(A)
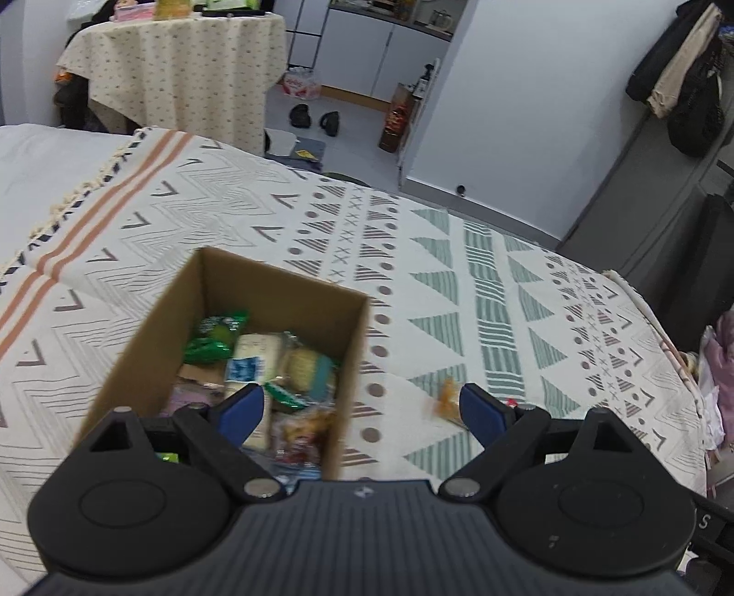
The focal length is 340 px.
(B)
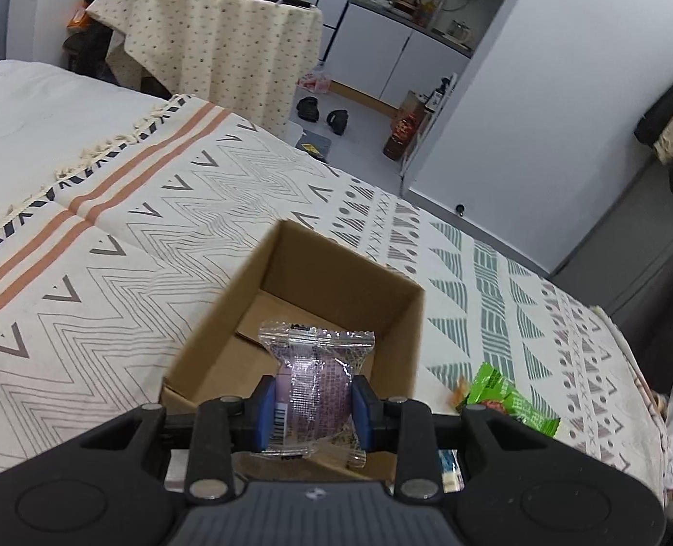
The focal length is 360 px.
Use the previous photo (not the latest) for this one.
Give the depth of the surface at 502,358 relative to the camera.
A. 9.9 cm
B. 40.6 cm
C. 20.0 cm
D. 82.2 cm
B. 40.6 cm
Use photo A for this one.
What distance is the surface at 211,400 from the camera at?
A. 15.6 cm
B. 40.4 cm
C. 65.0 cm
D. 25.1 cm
D. 25.1 cm
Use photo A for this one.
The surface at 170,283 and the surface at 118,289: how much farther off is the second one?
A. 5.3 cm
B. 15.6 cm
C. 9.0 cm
C. 9.0 cm
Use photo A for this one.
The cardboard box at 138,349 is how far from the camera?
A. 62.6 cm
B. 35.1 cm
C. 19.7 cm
C. 19.7 cm
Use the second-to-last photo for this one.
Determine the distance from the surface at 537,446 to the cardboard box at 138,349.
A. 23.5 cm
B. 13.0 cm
A. 23.5 cm
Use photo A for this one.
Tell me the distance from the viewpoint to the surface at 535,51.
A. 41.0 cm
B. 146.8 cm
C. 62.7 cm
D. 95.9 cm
D. 95.9 cm
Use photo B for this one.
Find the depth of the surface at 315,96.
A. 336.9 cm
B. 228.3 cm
B. 228.3 cm
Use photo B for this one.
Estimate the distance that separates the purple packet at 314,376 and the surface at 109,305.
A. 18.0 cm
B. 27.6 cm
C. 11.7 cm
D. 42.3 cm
B. 27.6 cm
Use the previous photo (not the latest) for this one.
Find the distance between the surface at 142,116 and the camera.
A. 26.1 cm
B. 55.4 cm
B. 55.4 cm
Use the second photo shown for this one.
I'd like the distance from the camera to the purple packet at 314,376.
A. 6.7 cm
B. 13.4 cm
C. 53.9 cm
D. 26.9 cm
B. 13.4 cm
